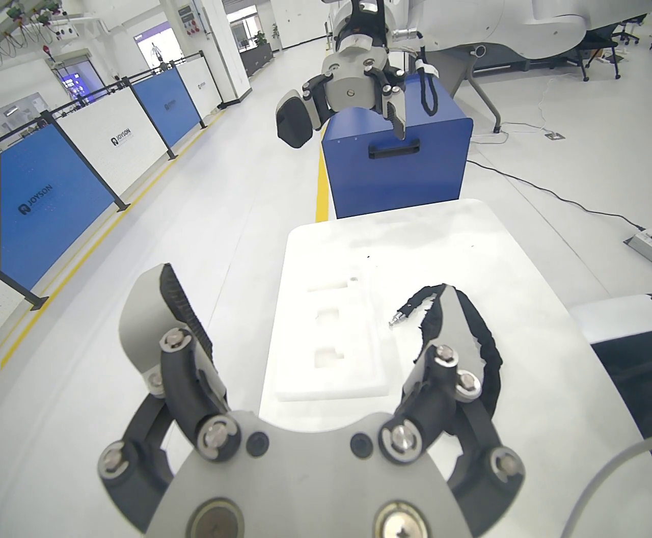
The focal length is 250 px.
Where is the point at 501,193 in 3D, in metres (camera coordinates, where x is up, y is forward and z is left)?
(0.547, 1.606, -1.296)

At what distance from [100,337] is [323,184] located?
2.028 metres

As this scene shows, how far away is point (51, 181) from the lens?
7.248ft

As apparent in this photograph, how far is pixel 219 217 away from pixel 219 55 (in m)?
4.758

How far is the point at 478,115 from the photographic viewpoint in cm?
245.3

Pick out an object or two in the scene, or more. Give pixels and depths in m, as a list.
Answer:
- blue cabinet (397, 168): 0.726 m

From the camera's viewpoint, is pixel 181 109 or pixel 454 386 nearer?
pixel 454 386

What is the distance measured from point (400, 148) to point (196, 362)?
76.3 centimetres

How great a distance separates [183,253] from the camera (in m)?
1.956

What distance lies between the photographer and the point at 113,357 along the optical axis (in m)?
1.392

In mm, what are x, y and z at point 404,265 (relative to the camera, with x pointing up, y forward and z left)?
(20, 605, -231)

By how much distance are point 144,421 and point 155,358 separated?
2.1 cm

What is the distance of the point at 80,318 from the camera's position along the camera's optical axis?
1721 mm

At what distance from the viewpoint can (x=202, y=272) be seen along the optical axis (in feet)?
5.721

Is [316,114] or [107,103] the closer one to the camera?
[316,114]

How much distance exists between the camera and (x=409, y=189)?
768 mm

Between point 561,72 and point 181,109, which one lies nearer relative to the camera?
point 561,72

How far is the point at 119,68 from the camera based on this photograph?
4582mm
